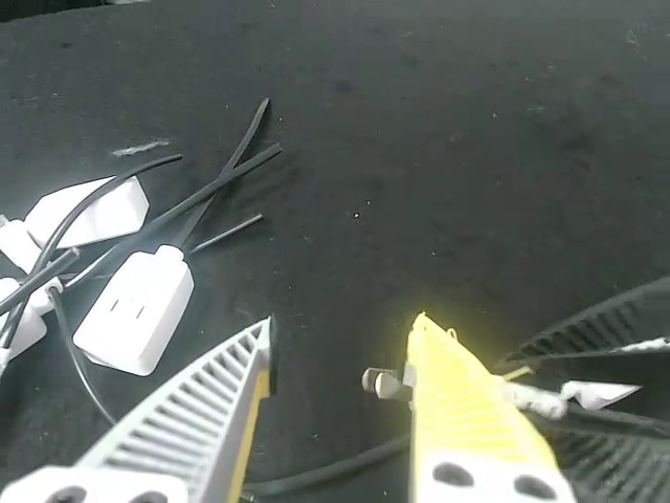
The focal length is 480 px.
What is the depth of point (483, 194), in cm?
25.3
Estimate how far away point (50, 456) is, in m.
0.181
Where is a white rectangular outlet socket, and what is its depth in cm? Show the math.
Location: (134, 310)
Edges: (106, 366), (169, 245)
Apparent size = sqrt((169 - 106)^2 + (366 - 245)^2) = 136 px
Physical size: about 5.7 cm
Distance from the camera = focal length * physical size / apparent size = 480 * 5.7 / 136 = 20.1 cm
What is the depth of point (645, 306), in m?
0.114
